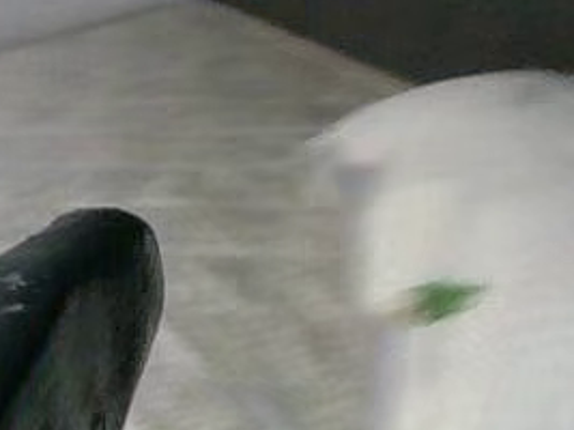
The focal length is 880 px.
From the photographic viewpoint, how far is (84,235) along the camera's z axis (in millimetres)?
91

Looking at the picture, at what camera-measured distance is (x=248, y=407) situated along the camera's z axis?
677 millimetres

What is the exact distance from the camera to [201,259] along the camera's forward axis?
2.807 ft

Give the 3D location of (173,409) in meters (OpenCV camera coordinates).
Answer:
(-0.085, 0.147, 0.682)

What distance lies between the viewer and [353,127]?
0.827 metres

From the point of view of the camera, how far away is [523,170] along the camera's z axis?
62.4 cm

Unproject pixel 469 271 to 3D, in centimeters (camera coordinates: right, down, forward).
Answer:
(11.6, 3.6, 55.0)

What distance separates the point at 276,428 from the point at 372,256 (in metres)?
0.149

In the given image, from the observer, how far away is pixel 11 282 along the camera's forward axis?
80 millimetres

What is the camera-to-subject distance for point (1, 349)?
0.071m

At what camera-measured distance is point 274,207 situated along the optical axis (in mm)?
926

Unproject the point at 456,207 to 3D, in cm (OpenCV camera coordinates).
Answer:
(11.9, -0.5, 60.9)

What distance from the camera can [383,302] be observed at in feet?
1.888
